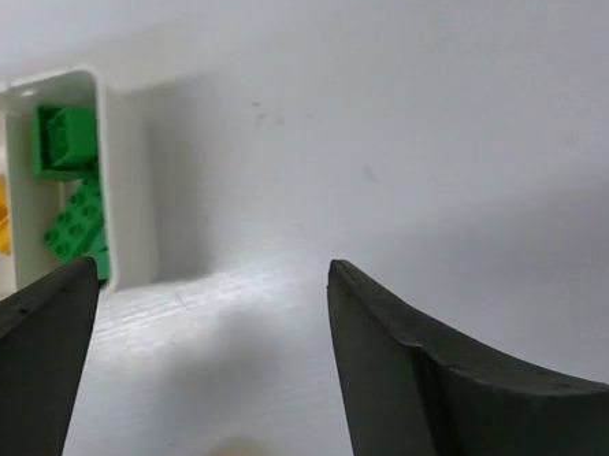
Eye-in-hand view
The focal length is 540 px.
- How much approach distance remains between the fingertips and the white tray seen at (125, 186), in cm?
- About 14.2 cm.
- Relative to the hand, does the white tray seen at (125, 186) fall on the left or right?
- I'm going with left.
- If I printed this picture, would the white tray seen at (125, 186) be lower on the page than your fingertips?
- No.
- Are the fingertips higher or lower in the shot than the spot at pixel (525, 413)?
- In the shot, the fingertips appear higher than the spot at pixel (525, 413).
